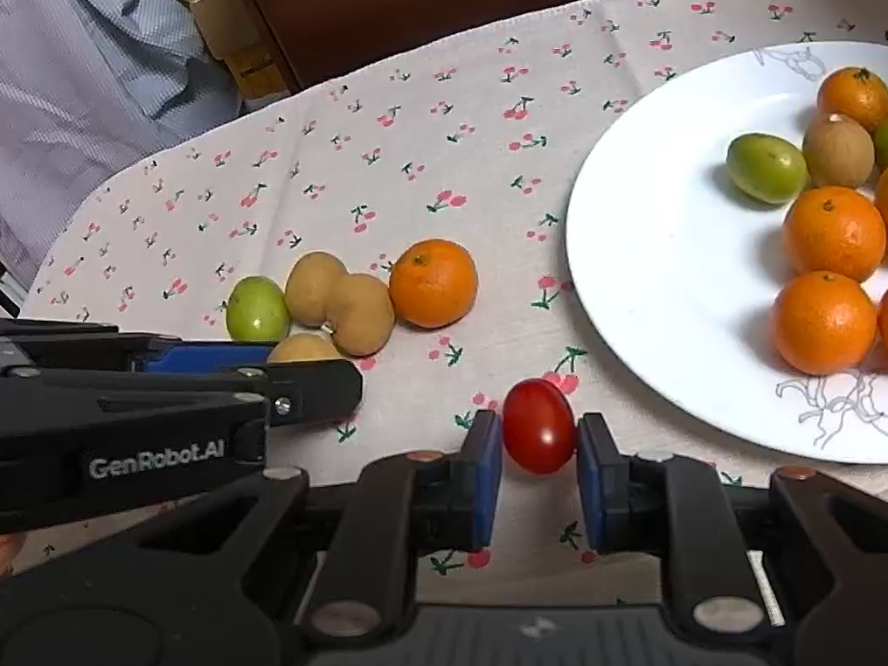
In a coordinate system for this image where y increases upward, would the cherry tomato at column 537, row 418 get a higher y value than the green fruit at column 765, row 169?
no
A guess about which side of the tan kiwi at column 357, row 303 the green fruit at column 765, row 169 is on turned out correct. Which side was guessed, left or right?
right
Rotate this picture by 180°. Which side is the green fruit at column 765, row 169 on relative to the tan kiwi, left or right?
left
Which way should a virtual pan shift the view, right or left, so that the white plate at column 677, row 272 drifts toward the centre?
right
